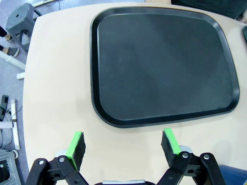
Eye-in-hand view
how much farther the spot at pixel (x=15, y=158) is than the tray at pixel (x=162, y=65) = 70.3 centimeters
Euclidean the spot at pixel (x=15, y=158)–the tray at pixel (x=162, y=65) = 150.3 centimeters
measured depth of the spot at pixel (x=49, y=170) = 8.4 centimeters
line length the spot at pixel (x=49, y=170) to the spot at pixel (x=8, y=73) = 159.3 centimeters
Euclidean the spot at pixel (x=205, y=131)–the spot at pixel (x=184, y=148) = 20.3 centimeters
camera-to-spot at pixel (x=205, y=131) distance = 25.6 centimeters
